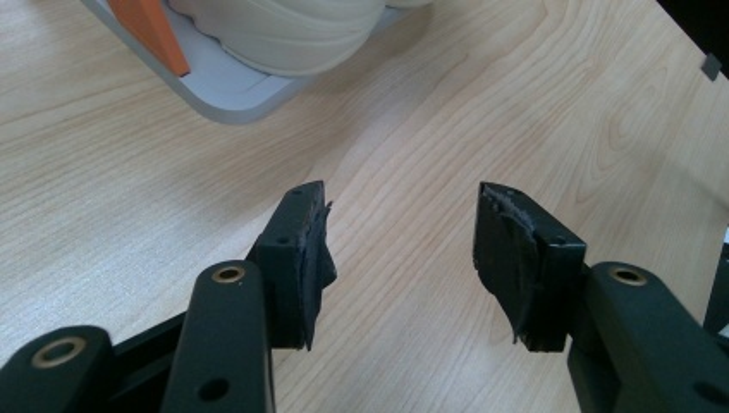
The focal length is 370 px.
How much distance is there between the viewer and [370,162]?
20.4cm

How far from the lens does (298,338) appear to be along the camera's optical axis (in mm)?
79

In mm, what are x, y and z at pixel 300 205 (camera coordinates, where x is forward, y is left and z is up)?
(91, 16, 0)

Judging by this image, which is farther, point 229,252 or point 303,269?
point 229,252

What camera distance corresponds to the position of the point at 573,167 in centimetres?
27.0

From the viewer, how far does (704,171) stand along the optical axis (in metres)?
0.341

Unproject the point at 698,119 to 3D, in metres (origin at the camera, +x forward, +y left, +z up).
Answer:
(0.373, -0.337, 0.088)

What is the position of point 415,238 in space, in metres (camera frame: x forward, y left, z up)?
(0.198, -0.027, -0.017)

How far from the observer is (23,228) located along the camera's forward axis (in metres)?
0.136

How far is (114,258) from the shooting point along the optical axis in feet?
0.470

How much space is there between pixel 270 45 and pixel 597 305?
161 millimetres

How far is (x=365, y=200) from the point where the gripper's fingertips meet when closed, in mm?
84

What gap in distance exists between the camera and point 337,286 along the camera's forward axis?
0.568 ft

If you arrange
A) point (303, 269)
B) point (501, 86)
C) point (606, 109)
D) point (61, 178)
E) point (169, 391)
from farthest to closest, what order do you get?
point (606, 109), point (501, 86), point (61, 178), point (303, 269), point (169, 391)

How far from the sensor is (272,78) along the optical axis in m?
0.186

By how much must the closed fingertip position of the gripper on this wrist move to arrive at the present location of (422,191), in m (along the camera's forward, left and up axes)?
(0.099, -0.022, 0.010)

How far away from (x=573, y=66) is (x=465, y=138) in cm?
16.0

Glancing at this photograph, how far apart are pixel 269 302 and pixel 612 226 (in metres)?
0.273

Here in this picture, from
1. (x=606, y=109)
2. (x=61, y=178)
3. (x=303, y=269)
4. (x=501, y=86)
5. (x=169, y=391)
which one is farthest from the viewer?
(x=606, y=109)

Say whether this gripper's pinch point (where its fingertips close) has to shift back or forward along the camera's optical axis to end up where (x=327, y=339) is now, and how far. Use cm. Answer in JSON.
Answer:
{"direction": "forward", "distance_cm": 5.2}

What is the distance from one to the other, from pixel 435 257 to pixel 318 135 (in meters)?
0.090

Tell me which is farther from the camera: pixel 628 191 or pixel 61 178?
pixel 628 191

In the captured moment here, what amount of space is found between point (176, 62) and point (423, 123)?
13.7 cm

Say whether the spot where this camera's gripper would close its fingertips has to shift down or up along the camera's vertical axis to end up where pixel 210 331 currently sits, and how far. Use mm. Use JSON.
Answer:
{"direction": "down", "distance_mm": 17}

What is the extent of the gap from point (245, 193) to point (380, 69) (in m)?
0.118

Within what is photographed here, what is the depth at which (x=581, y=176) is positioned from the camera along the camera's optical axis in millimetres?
270
